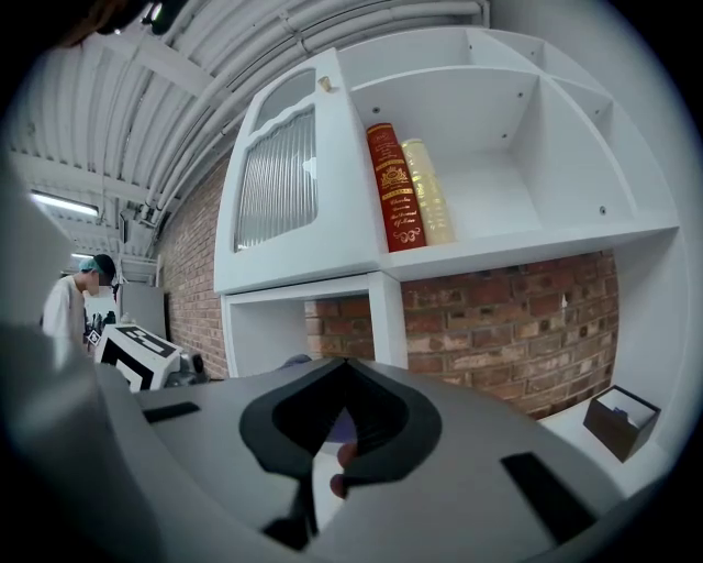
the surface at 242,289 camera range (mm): 233
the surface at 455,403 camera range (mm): 48
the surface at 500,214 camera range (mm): 302
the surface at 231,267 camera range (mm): 233
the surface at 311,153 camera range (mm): 194
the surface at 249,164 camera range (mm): 256
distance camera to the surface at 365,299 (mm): 477
